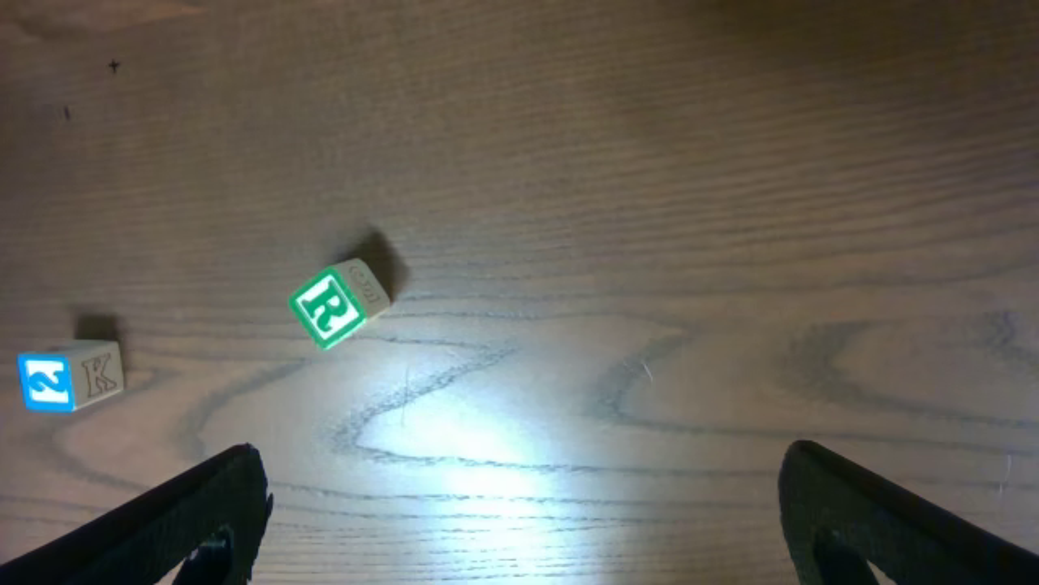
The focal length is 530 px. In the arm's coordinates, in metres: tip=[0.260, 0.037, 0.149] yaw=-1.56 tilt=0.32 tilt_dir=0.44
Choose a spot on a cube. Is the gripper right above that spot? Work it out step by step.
Cube: at (70, 376)
Spot straight below the gripper: (561, 316)
Offset right in the image ≈ -0.245 m
Offset up in the image ≈ -0.034 m
Image right, in the arm's axes = (cos(yaw), sin(yaw)) = (cos(-1.56), sin(-1.56)) = (0.011, -1.000)
Image up, in the arm's axes = (-sin(yaw), cos(yaw)) = (1.000, 0.011)
Move = offset right × image right + offset up × image up = -0.245 × (0.011, -1.000) + (-0.034) × (1.000, 0.011) = (-0.037, 0.245) m
Target = tip + move = (0.260, 0.037) + (-0.037, 0.245) = (0.223, 0.282) m
Length of the move = √((-0.037)² + 0.245²) = 0.248 m
Lined up (within 0.02 m)? 0.248 ≥ 0.02, so no
